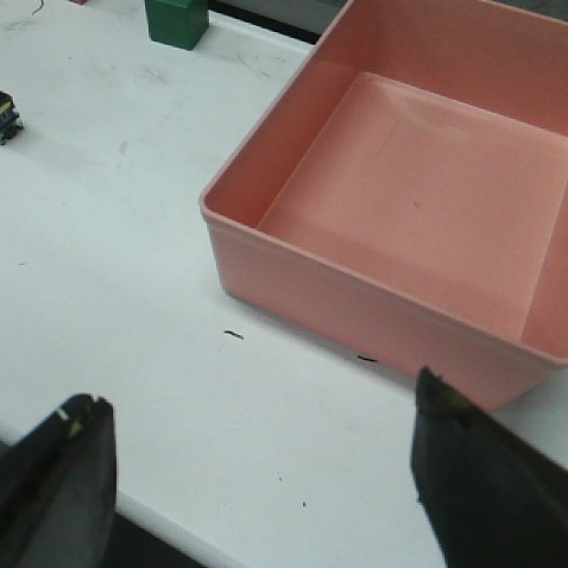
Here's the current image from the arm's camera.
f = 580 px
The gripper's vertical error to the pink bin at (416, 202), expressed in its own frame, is 50 millimeters down.
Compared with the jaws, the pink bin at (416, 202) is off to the right.
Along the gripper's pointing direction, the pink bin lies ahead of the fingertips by 393 millimeters.
